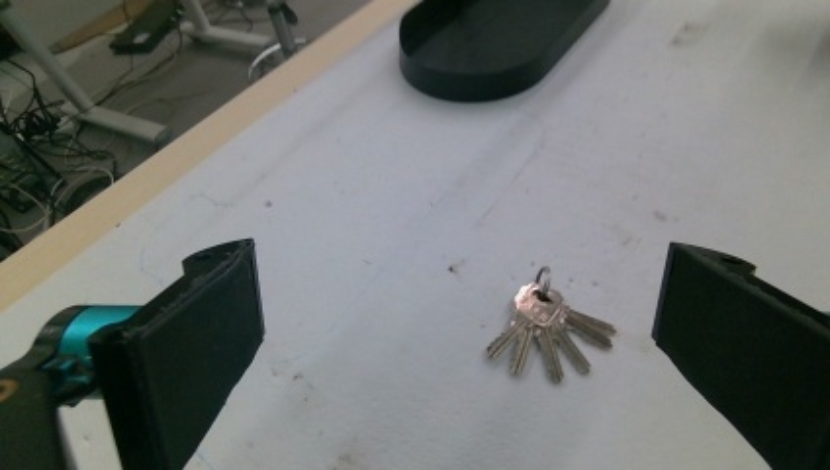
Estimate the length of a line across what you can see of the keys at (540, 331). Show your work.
Physical size ~ 5.4 cm
Edges: (513, 308), (589, 373)
Size in the image = sqrt((589 - 513)**2 + (373 - 308)**2) = 100 px
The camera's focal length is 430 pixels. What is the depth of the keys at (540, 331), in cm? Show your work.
Distance = focal length * physical size / size in the image = 430 * 5.4 / 100 = 23.2 cm
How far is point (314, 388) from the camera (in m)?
0.244
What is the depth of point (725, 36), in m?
0.410
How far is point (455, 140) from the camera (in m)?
0.357
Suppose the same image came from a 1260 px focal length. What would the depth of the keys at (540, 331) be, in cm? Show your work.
Distance = focal length * physical size / size in the image = 1260 * 5.4 / 100 = 68.0 cm
